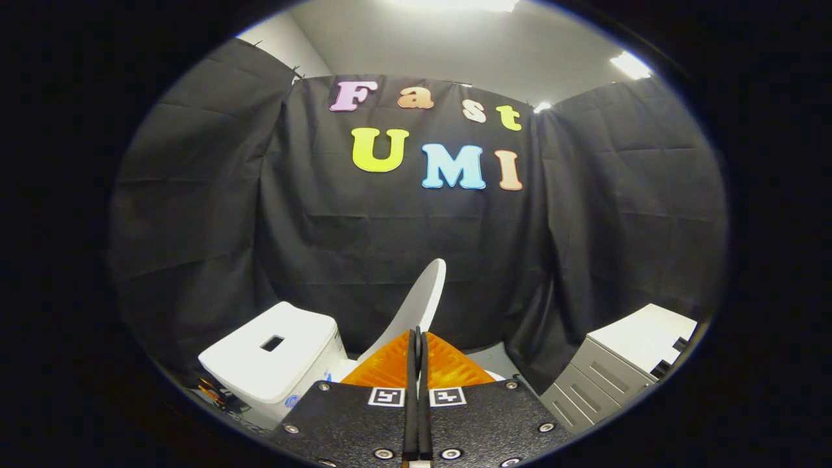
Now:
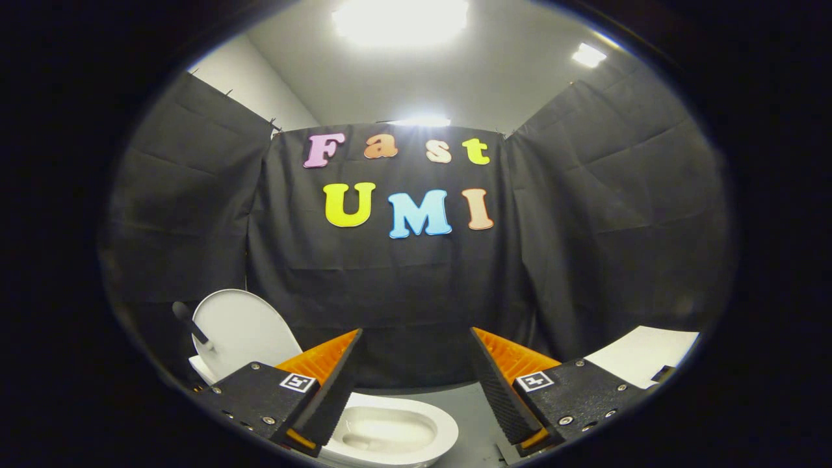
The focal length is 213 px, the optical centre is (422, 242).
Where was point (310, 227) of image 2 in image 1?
[334, 170]
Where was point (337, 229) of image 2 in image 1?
[364, 174]
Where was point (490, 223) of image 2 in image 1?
[519, 186]
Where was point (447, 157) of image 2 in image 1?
[482, 117]
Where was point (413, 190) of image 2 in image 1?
[448, 143]
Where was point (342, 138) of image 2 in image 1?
[374, 86]
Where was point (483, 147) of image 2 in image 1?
[516, 115]
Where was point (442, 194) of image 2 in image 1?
[477, 150]
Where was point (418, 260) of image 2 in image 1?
[450, 212]
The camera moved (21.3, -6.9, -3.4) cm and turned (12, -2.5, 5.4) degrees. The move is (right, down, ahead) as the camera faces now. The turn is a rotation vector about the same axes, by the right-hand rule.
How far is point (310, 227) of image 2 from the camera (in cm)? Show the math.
In image 1: (334, 170)
Lens distortion: too large to triangulate
Depth ~ 114.8 cm
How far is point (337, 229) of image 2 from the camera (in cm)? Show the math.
In image 1: (364, 174)
Lens distortion: too large to triangulate
Depth ~ 118.3 cm
